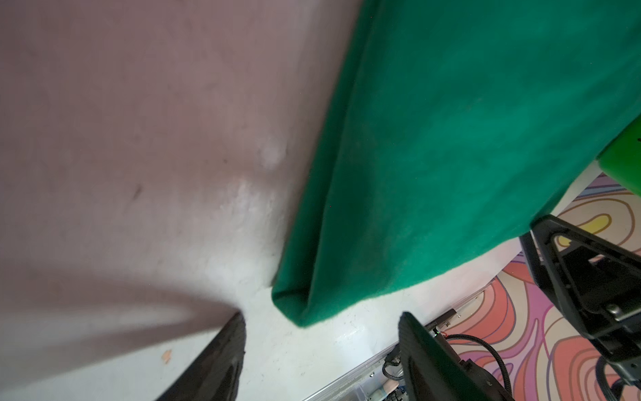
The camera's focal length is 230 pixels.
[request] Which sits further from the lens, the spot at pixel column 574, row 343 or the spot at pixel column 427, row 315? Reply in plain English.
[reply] The spot at pixel column 574, row 343 is farther.
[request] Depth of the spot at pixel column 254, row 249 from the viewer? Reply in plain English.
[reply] Maybe 7.8 cm.
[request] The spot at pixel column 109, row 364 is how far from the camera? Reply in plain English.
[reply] Maybe 7.6 cm.
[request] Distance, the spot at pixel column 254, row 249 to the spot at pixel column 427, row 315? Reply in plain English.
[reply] Somewhere around 38.9 cm.
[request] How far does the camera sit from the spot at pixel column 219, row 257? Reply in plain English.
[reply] Around 7.2 cm.
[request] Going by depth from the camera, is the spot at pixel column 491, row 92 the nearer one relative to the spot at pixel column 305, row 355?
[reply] yes
